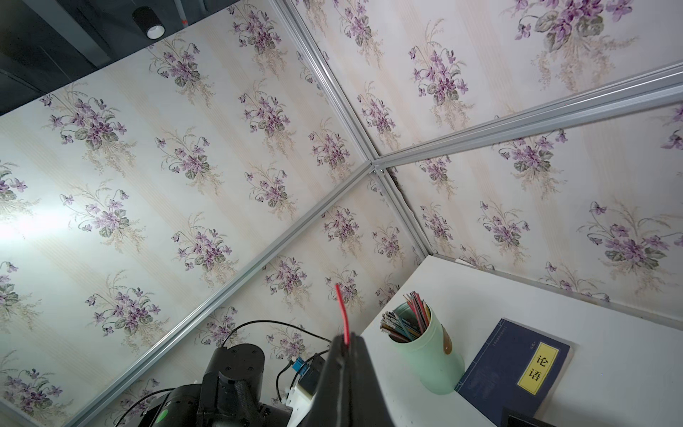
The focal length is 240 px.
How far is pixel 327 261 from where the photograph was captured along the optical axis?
0.782 metres

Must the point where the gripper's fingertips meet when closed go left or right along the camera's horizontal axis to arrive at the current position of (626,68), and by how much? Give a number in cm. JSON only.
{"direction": "right", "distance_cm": 35.0}

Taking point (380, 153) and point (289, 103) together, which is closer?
point (289, 103)

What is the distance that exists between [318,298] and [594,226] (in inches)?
26.70

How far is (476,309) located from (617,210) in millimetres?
337

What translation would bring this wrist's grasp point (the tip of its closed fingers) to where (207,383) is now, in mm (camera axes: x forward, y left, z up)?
(195, 166, -143)

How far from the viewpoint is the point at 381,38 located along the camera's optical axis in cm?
53.1

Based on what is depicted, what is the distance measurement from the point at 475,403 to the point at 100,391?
83.3 centimetres

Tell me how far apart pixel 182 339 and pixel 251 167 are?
0.464 metres

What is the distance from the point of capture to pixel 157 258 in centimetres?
60.0

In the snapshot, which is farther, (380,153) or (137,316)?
(380,153)

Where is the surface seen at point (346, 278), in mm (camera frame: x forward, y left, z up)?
(812, -10, -211)

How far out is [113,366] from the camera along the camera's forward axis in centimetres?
57.4

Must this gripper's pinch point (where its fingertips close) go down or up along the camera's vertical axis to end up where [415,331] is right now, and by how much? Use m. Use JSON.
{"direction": "down", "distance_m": 0.191}

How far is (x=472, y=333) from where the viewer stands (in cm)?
56.7

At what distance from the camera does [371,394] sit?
65 millimetres

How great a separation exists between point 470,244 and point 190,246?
30.99 inches

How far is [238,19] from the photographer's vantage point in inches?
25.17

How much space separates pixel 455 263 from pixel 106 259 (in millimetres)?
939

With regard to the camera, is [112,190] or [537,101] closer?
[537,101]

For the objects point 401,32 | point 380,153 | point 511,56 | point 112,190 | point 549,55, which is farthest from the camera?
point 380,153

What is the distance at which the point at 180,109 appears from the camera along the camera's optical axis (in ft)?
1.975

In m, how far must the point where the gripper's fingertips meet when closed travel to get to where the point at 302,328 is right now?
0.736

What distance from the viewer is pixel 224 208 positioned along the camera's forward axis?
2.154 ft

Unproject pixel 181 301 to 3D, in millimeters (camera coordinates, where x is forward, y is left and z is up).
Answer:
(625, 425, -218)

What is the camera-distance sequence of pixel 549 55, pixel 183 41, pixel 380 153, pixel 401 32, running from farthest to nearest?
pixel 380 153, pixel 183 41, pixel 401 32, pixel 549 55

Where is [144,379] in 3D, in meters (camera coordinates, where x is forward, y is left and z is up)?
(0.600, 0.501, -0.393)
